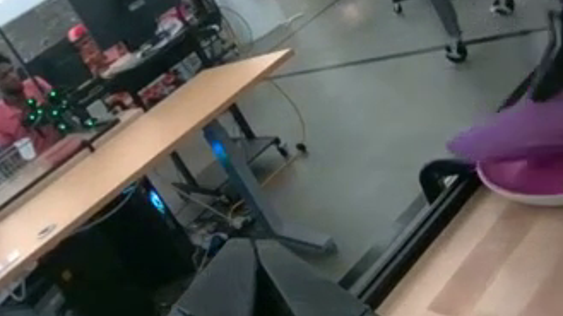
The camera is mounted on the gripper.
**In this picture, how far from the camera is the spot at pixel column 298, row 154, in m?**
~3.349 m

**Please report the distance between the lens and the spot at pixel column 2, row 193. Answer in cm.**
~243.7 cm

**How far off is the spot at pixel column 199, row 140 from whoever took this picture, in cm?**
~347.4 cm

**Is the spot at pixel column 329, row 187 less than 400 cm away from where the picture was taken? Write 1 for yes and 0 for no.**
1

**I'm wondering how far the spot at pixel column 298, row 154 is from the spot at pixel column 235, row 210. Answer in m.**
~0.643 m

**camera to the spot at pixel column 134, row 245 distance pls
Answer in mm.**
~2541 mm

